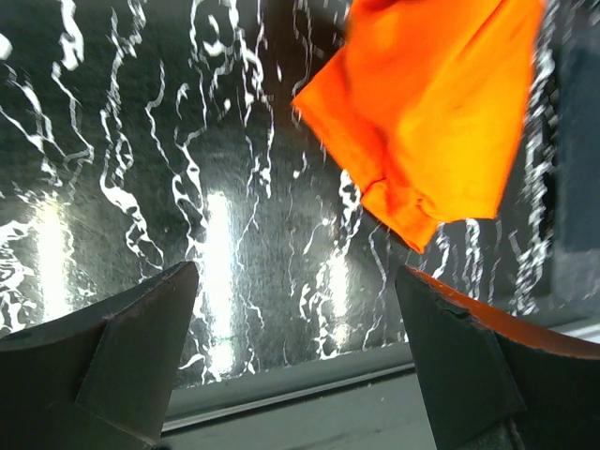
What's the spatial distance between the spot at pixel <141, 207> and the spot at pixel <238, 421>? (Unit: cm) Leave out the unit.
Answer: 22.6
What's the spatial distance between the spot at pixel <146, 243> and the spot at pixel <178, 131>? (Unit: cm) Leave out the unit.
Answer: 9.9
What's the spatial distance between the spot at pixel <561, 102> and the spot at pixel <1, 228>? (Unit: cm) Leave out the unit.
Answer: 65.2
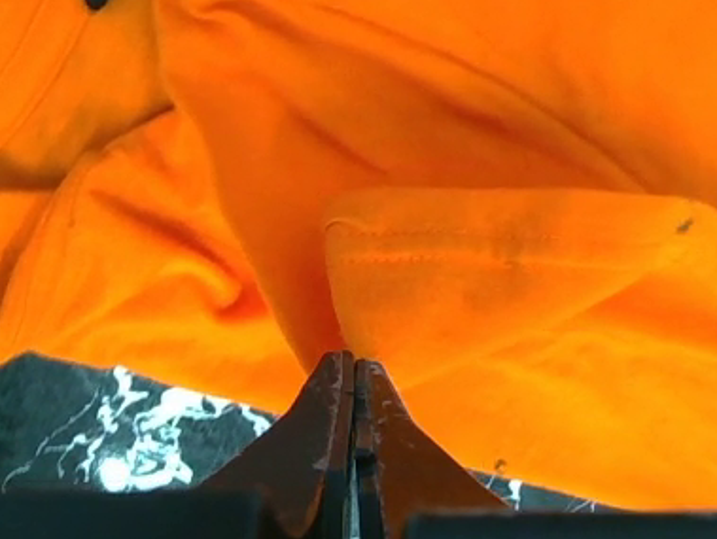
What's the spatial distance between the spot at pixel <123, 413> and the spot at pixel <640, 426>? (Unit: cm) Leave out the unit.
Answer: 20.3
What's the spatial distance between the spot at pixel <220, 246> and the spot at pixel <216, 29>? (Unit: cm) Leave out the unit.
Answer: 5.8
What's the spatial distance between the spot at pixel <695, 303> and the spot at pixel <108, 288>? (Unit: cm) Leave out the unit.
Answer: 16.1
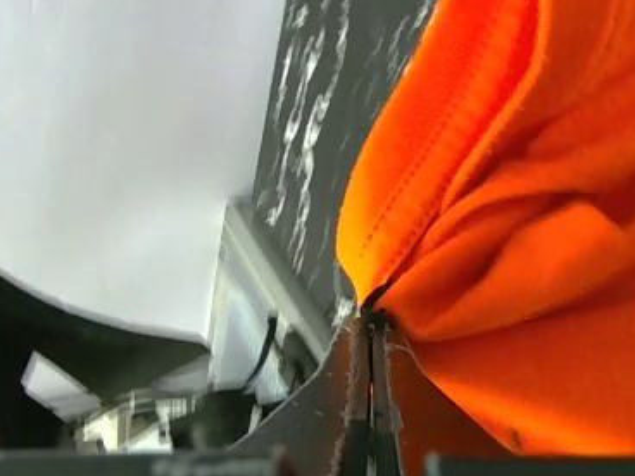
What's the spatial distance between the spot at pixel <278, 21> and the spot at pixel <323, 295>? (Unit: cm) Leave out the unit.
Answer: 27.4
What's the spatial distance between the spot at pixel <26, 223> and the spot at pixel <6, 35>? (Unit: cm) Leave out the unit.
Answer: 21.0
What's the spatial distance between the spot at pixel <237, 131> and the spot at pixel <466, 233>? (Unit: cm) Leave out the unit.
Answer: 66.7
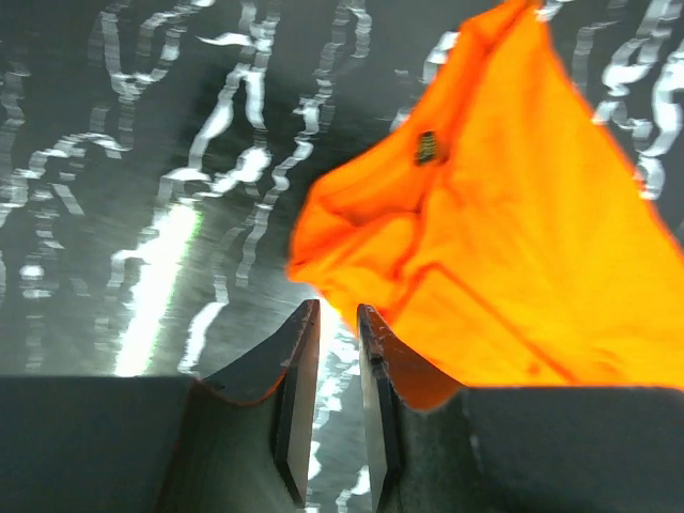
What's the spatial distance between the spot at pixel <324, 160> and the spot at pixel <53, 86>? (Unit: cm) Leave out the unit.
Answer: 14.0
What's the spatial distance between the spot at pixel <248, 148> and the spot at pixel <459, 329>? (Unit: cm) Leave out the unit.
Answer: 16.5
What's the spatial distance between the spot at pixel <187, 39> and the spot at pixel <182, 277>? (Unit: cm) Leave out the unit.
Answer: 12.6
